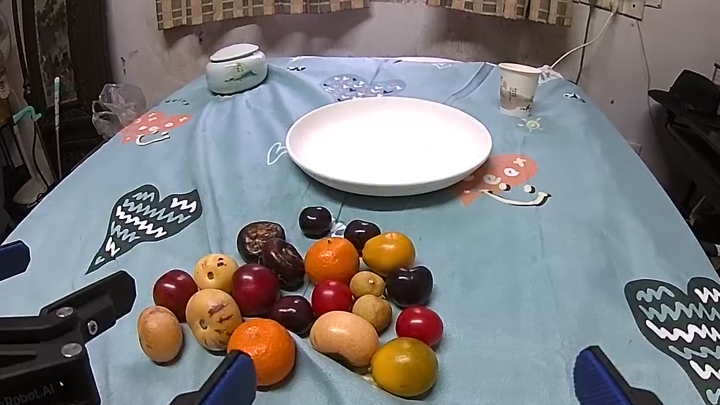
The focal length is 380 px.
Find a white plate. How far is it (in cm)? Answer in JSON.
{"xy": [367, 145], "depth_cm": 49.0}
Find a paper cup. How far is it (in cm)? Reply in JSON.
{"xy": [520, 81], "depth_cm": 56.5}
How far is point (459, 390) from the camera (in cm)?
24.0
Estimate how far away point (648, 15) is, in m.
1.03
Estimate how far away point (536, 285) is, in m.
0.32
